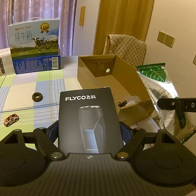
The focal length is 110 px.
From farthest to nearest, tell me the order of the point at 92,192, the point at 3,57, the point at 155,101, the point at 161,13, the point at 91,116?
the point at 161,13 > the point at 3,57 > the point at 155,101 > the point at 91,116 > the point at 92,192

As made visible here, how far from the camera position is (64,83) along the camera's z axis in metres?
0.528

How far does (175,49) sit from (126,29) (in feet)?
1.373

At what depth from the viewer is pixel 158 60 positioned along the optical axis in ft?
2.718

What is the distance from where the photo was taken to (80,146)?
0.117 meters

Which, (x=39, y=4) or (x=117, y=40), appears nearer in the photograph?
(x=117, y=40)

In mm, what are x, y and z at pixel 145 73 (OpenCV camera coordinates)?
(107, -53, 233)

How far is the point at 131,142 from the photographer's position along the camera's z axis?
7.6 centimetres

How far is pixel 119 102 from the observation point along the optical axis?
1.536ft

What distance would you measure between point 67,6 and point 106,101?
1.506 meters

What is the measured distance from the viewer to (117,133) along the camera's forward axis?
0.128 meters

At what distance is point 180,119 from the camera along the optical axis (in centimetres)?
16.4

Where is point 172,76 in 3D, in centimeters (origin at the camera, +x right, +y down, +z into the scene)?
(58.9, -15.9, 73.8)

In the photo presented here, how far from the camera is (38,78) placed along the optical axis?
1.702 feet

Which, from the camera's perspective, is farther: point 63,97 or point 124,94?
point 124,94

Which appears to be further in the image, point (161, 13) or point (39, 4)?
point (39, 4)

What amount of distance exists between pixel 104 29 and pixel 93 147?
32.34 inches

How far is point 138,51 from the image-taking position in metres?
0.892

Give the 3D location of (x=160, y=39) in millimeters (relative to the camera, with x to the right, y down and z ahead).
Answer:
(534, -482, 743)

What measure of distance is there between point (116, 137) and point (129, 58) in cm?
90.3

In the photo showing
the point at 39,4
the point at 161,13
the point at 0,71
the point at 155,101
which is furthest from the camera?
the point at 39,4

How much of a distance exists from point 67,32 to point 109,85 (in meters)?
1.183

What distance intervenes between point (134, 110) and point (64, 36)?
1.442 metres
